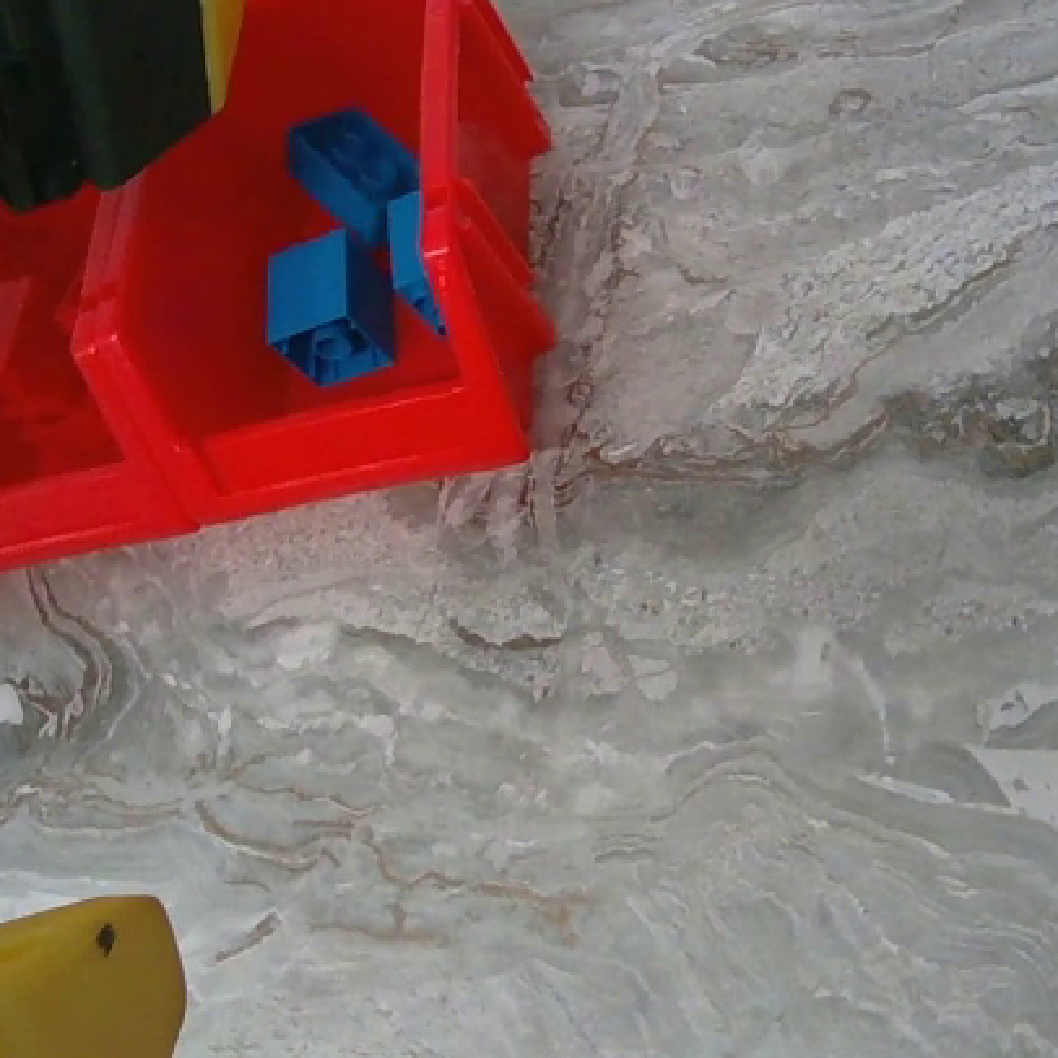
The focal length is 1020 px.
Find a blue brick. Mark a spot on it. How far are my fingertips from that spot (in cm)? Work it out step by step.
Where the fingertips would meet: at (677, 939), depth ≈ 9.3 cm
Blue brick: at (331, 326), depth ≈ 34.7 cm
Forward = object depth - fingertip depth = 34.7 - 9.3 = 25.4 cm
Right of the fingertips ≈ -11.6 cm
Down from the fingertips ≈ -11.4 cm
Distance = sqrt(forward^2 + right^2 + down^2) = sqrt(25.4^2 + (-11.6)^2 + (-11.4)^2) = 30.2 cm
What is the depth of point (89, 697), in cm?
36.2
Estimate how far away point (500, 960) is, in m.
0.28
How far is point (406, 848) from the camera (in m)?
0.30
